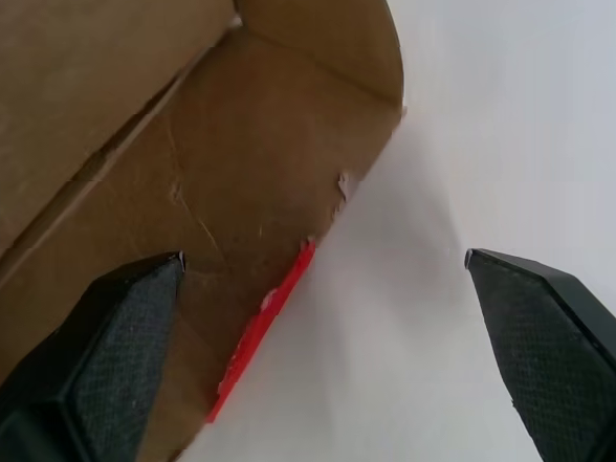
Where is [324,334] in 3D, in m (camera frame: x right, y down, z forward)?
(0.004, 0.028, 0.115)

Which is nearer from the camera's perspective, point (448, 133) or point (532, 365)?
point (532, 365)

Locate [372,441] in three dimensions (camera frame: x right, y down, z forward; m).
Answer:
(0.017, 0.055, 0.108)

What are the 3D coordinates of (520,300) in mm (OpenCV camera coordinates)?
(41, 13, 80)

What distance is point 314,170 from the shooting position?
0.121 metres

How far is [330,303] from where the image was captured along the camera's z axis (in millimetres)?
118

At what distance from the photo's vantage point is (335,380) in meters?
0.111

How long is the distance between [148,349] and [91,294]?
0.015 m

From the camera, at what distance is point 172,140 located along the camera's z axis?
12.6cm

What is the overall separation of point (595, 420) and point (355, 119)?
9.5cm

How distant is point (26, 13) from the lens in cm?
7.6

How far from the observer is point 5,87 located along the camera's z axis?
3.18 inches

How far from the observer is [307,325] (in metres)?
0.116

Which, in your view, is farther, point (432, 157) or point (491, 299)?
point (432, 157)

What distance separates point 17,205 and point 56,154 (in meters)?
0.018

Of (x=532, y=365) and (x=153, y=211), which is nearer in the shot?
(x=532, y=365)

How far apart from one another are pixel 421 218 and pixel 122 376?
92 mm

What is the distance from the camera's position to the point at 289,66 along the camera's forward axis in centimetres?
13.2

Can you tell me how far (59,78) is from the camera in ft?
0.292

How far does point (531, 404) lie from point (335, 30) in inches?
4.12

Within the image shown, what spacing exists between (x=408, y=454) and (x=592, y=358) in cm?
6.2
